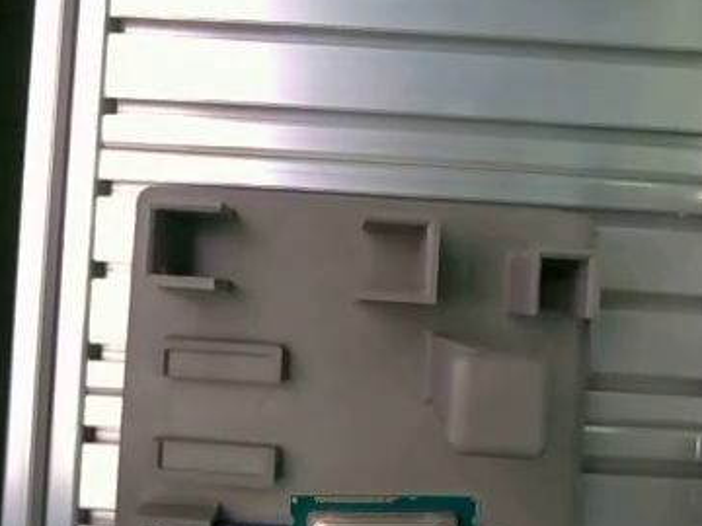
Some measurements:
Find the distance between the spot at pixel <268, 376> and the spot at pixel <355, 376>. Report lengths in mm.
42mm.

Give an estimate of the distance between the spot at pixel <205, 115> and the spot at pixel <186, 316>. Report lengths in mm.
99mm.

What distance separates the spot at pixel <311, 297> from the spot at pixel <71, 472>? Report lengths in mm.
144mm.

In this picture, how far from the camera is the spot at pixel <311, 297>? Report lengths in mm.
367mm.

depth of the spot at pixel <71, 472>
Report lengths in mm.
367mm.

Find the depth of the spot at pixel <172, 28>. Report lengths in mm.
381mm.

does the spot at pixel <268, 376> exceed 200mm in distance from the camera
Yes.

